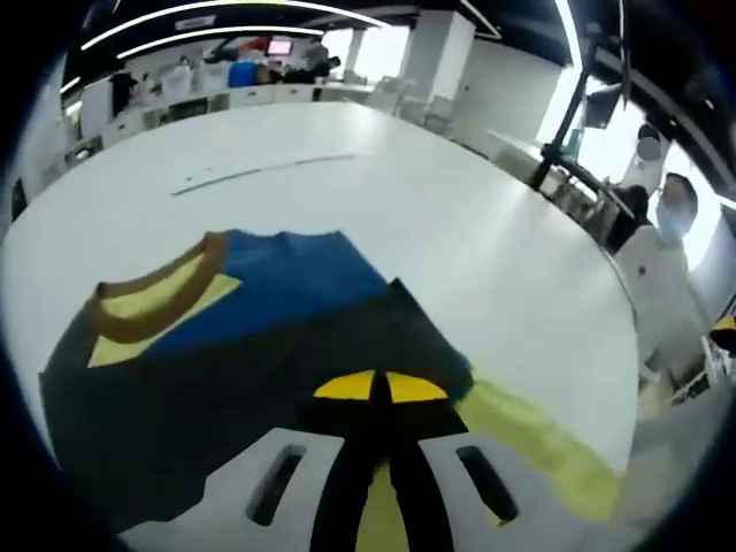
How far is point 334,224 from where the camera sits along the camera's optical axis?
22.5 centimetres

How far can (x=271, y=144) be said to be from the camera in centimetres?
35.9

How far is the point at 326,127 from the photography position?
1.626ft

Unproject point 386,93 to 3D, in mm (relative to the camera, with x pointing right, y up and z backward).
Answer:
(87, 1714, -1926)

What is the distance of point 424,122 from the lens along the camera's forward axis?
3.062m

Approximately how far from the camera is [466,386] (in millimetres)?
122

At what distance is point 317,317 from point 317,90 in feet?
8.985

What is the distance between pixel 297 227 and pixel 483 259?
189 millimetres

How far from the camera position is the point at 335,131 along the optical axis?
47.2 centimetres

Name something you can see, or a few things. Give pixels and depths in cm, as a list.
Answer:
- garment [276,311]: 14.1 cm
- white table [460,207]: 31.7 cm

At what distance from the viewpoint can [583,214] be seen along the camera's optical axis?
4.959ft

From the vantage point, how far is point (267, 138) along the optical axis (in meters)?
0.379

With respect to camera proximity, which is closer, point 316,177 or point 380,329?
point 380,329

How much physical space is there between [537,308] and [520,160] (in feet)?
6.487

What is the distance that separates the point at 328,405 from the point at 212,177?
311 mm

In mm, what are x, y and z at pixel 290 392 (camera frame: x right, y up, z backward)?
(-45, -63, -108)

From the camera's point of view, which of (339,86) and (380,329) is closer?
(380,329)

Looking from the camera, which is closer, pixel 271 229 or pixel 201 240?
pixel 201 240
